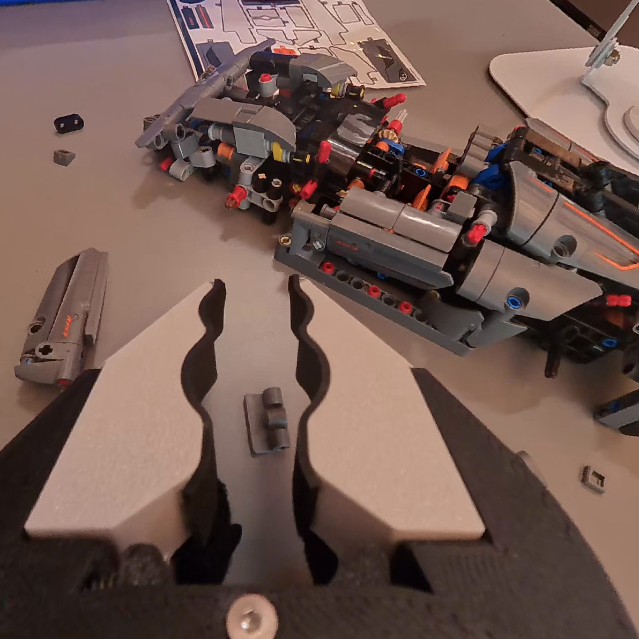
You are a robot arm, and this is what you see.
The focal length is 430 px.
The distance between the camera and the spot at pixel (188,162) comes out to 22.5 cm.
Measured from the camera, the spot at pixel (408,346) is 20.8 cm away.
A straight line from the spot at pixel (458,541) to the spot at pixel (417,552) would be 0.7 cm long.
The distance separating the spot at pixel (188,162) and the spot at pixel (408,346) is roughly 14.8 cm.
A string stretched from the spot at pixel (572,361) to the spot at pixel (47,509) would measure 22.8 cm.
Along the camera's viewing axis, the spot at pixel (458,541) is 6.6 cm out.
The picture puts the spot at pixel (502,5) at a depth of 42.0 cm.
